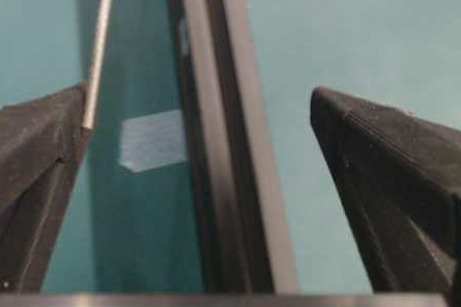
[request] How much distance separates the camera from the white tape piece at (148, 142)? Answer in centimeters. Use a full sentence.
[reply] Along the camera's viewing axis, the white tape piece at (148, 142) is 21.0cm out.
